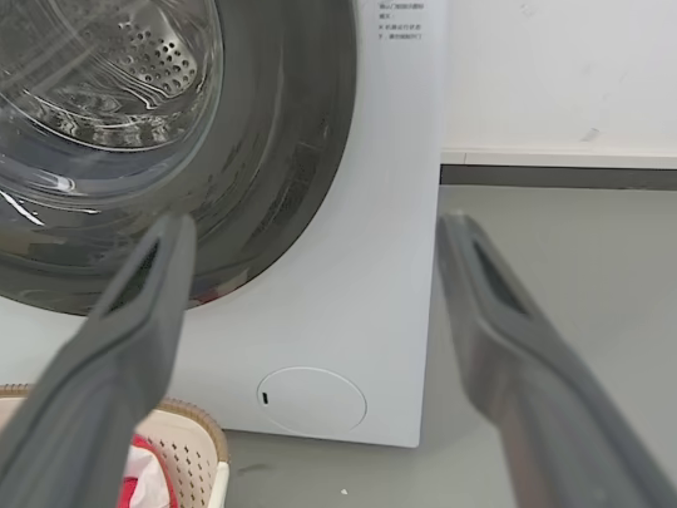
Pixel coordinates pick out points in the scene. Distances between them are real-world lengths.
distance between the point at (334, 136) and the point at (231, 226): 4.6 inches
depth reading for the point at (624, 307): 35.5 inches
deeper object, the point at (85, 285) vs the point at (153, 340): the point at (85, 285)
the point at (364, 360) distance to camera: 24.0 inches
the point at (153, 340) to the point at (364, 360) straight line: 20.9 inches
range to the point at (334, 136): 16.2 inches
